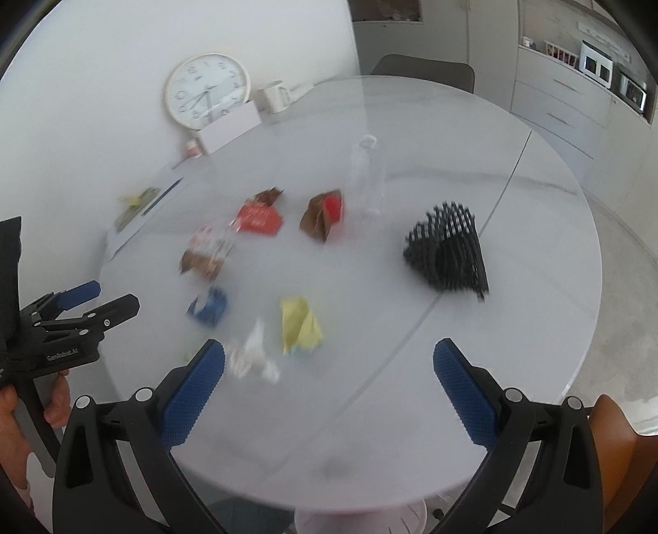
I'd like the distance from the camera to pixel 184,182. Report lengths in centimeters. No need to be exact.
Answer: 56
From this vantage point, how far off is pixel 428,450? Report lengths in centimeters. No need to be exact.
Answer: 19
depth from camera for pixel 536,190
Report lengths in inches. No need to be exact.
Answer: 14
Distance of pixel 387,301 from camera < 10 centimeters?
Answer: No.
